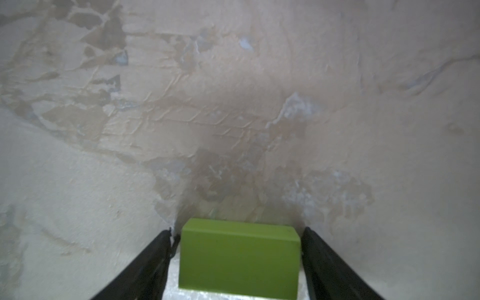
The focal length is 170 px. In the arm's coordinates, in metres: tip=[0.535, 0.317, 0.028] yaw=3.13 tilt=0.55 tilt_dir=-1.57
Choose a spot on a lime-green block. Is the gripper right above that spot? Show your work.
Lime-green block: pixel (242, 258)
Going straight down, the gripper lands at: (238, 245)
Offset right in the image ≈ 0.002 m
Offset up in the image ≈ 0.000 m
Image right, in the arm's axes = (cos(yaw), sin(yaw)) = (cos(3.13), sin(3.13)) = (-1.000, 0.012)
Image up, in the arm's axes = (-sin(yaw), cos(yaw)) = (-0.012, -1.000)
Move = offset right × image right + offset up × image up = 0.002 × (-1.000, 0.012) + 0.000 × (-0.012, -1.000) = (-0.002, 0.000) m
New position = tip + move = (0.535, 0.317) + (-0.002, 0.000) = (0.533, 0.317) m
Length of the move = √((-0.002)² + 0.000²) = 0.002 m
Lined up (within 0.02 m)? 0.002 < 0.02, so yes
